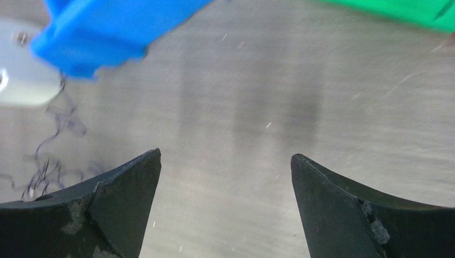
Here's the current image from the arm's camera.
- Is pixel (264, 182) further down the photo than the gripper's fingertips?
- Yes.
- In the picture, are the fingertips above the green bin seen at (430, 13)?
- No.
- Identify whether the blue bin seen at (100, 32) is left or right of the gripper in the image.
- Left.
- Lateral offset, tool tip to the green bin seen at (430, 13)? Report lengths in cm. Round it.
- Right by 15 cm.
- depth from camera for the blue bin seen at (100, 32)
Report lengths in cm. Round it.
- 22 cm.
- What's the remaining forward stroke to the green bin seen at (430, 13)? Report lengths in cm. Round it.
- 9 cm.
